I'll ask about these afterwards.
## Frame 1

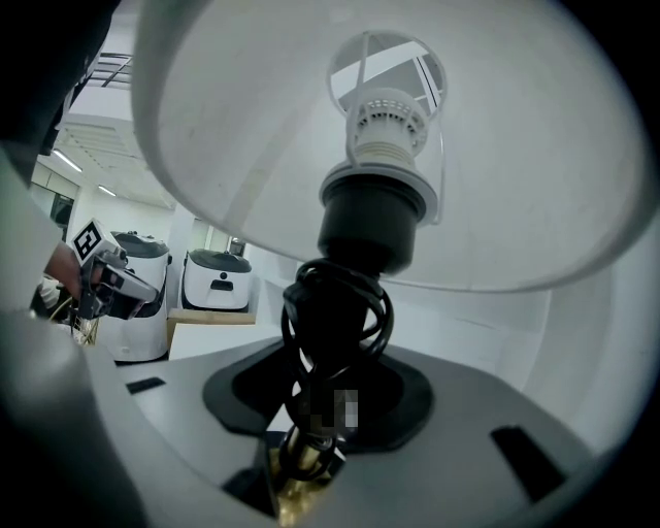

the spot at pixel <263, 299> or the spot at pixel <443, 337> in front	the spot at pixel <443, 337>
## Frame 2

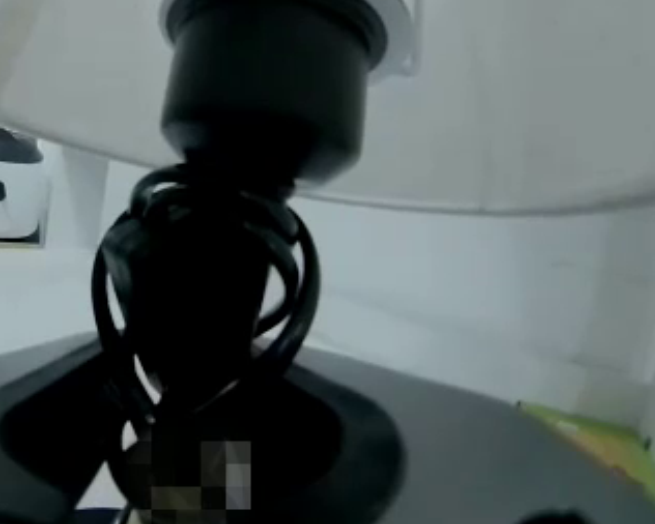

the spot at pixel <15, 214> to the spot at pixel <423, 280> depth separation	253 mm
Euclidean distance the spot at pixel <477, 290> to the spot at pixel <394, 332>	122 mm
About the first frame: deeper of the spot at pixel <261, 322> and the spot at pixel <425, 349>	the spot at pixel <261, 322>
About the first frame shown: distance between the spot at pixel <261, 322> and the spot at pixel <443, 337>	737 mm
